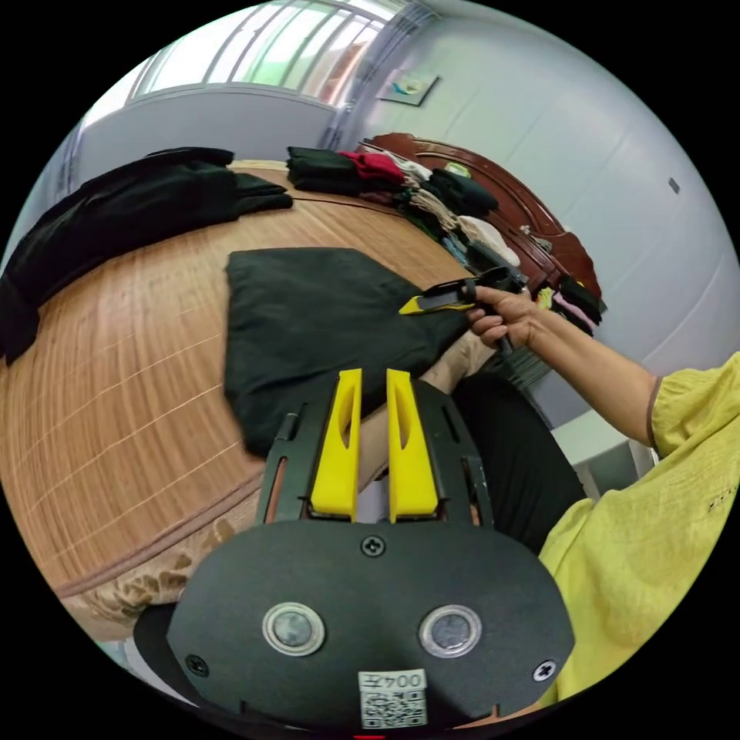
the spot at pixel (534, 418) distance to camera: 39.0 centimetres
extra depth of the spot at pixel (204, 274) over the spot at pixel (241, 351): 6.7 centimetres
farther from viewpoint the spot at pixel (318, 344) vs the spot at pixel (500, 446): the spot at pixel (500, 446)
